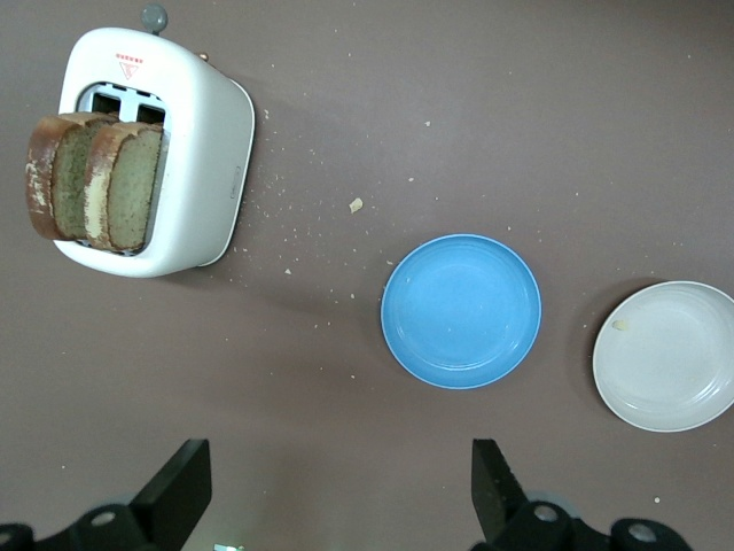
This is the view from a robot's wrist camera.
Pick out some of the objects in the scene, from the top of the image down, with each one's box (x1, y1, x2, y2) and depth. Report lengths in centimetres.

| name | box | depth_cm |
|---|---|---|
| white toaster | [55, 28, 255, 278] | 41.2 |
| bread slice | [25, 112, 118, 240] | 33.3 |
| bread slice | [85, 123, 162, 251] | 34.7 |
| blue plate | [381, 234, 541, 389] | 57.1 |
| white plate | [593, 281, 734, 432] | 55.8 |

